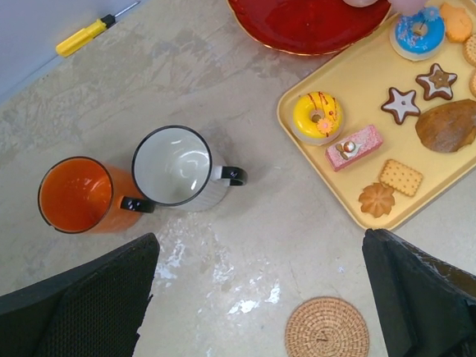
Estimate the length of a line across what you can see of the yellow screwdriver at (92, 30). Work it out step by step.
Physical size ≈ 14.4 cm
Opposite edges: (58, 53), (138, 0)
Size in pixels = √((138 − 58)² + (53 − 0)²) = 96 px
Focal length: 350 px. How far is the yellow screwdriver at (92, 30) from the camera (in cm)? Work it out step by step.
Distance = focal length × physical size / size in pixels = 350 × 14.4 / 96 = 52.5 cm
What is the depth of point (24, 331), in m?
0.069
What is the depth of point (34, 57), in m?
0.518
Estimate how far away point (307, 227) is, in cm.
44.8
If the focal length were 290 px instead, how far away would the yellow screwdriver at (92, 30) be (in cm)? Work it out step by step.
Distance = focal length × physical size / size in pixels = 290 × 14.4 / 96 = 43.5 cm
